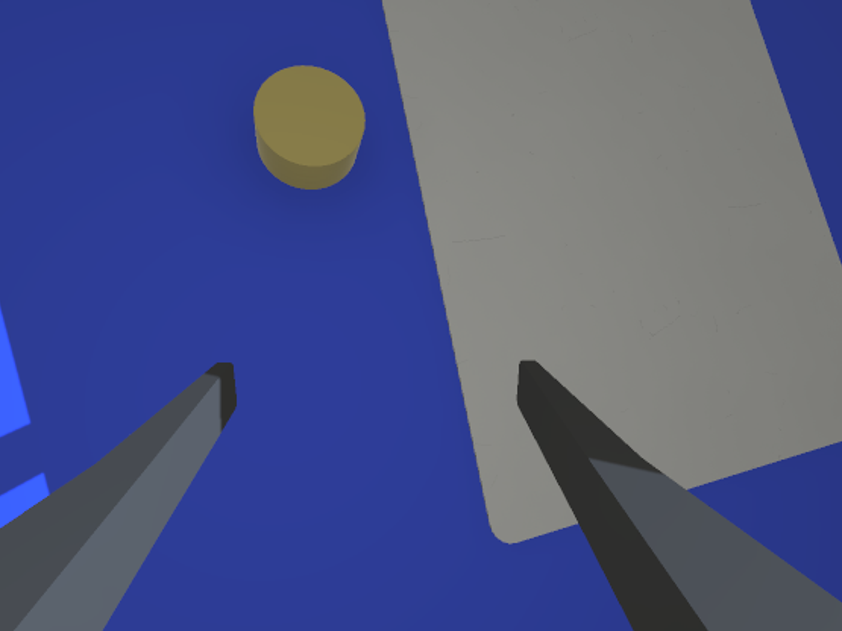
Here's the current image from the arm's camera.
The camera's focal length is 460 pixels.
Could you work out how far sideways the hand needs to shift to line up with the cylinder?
About 28 millimetres to the left.

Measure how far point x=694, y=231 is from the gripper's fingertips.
207 millimetres from the fingertips.

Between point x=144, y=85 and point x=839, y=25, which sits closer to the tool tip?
Point x=144, y=85 is nearer.

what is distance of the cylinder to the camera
188 millimetres or so.

